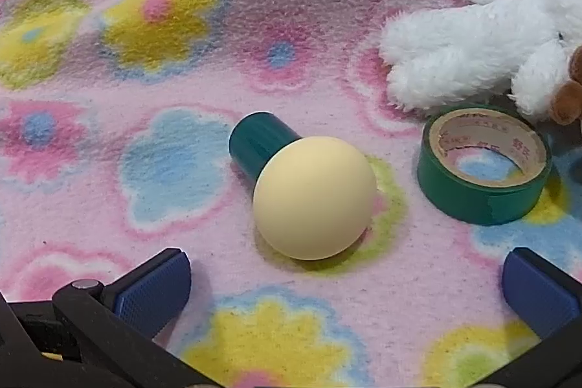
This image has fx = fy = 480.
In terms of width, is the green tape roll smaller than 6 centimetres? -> Yes.
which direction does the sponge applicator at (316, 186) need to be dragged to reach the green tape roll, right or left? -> Right.
